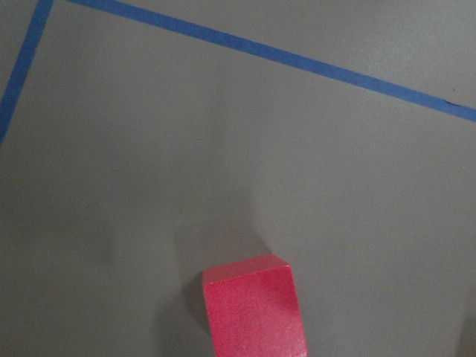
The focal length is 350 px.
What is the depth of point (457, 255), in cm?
25.2
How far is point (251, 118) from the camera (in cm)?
24.5
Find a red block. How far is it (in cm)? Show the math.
Location: (255, 320)
Endpoints: (209, 320), (297, 303)
Size in the image = sqrt((297 - 209)^2 + (320 - 303)^2) = 90 px
Real size ≈ 4.8 cm
Distance from the camera = focal length * real size / size in the image = 350 * 4.8 / 90 = 18.7 cm
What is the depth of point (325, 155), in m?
0.25
